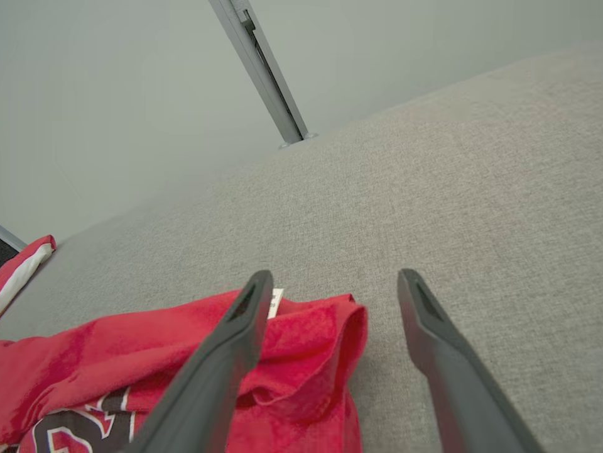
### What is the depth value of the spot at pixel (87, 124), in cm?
That's 80.1 cm.

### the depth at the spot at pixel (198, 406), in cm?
Approximately 6.0 cm.

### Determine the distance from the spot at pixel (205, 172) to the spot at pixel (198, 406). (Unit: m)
About 0.851 m apart.

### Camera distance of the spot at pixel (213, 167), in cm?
The depth is 84.6 cm.

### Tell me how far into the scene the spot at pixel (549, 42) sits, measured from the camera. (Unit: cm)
I'd say 58.8 cm.

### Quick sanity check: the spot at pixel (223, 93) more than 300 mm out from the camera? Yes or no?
Yes.

